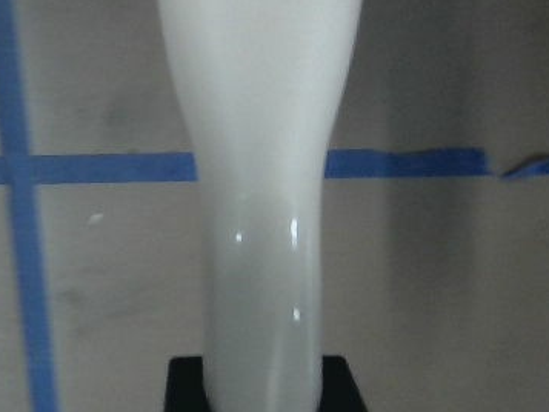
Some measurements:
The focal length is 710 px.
### What distance is pixel (400, 286) from the camera at?
Options: 433 millimetres | 152 millimetres | 257 millimetres | 731 millimetres
257 millimetres

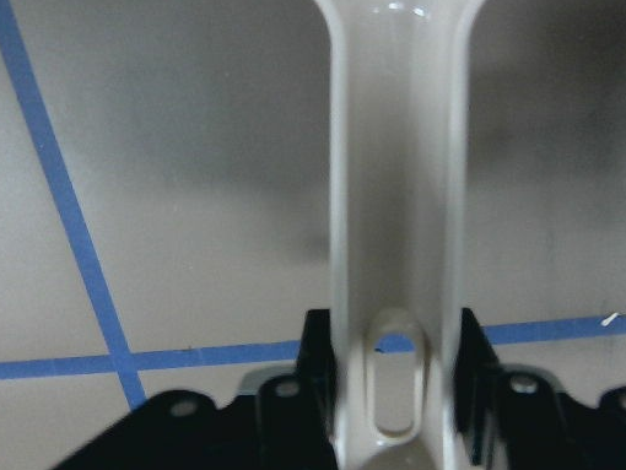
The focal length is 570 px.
### What distance is pixel (3, 200) from the camera at?
Options: 174 millimetres | 249 millimetres | 356 millimetres | 122 millimetres
249 millimetres

